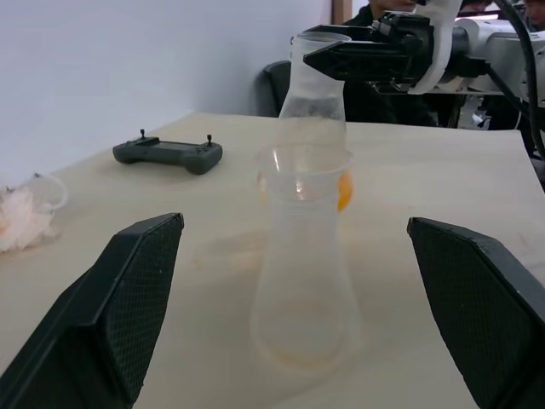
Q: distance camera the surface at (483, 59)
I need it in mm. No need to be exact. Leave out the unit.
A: 265
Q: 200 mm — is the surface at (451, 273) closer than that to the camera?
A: yes
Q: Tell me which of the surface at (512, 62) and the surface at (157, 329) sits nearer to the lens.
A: surface at (157, 329)
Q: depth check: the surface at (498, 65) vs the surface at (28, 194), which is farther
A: surface at (28, 194)
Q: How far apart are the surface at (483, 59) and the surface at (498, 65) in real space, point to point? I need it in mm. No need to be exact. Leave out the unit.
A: 15
